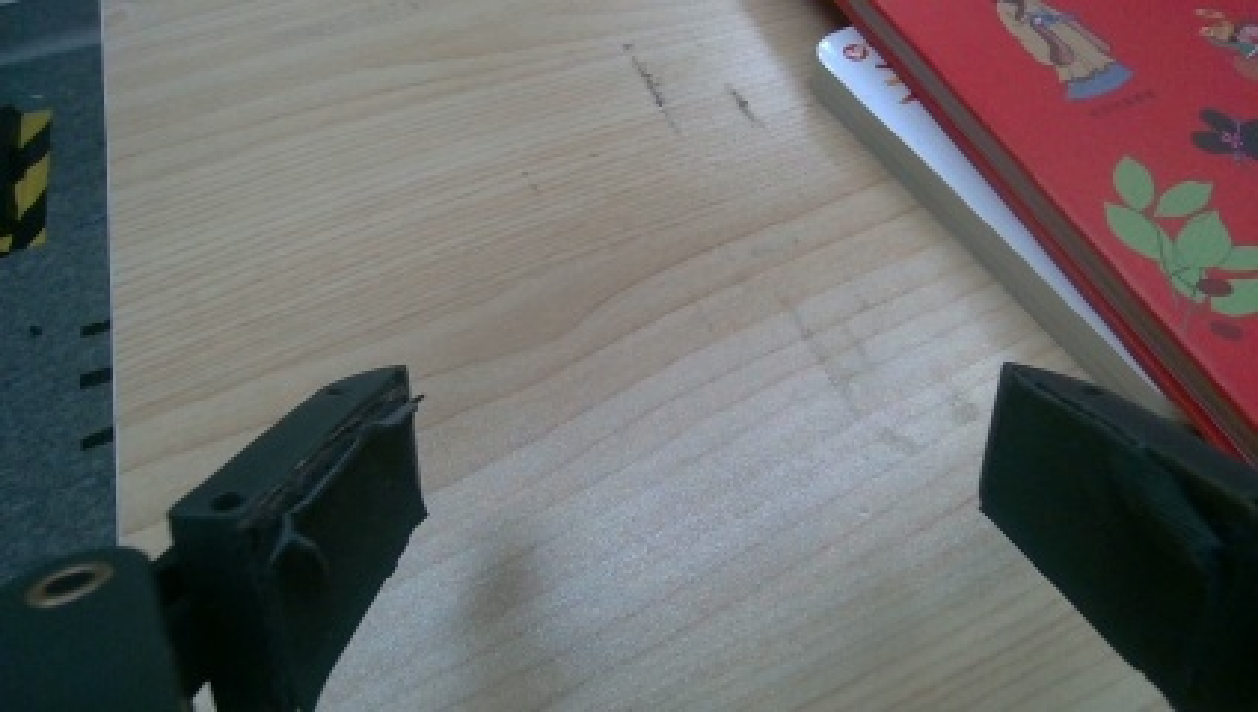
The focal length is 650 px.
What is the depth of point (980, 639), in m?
0.113
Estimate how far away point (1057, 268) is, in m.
0.137
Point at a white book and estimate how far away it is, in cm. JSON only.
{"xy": [950, 185], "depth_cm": 15.1}
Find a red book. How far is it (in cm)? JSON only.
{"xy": [1096, 164], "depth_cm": 13.7}
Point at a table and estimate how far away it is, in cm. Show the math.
Pixel: (594, 298)
Endpoints: (117, 356), (1069, 356)
Apparent size = 1069 - 117 = 952 px
True size: about 21.7 cm
Depth = focal length * true size / apparent size = 650 * 21.7 / 952 = 14.8 cm
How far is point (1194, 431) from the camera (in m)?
0.119
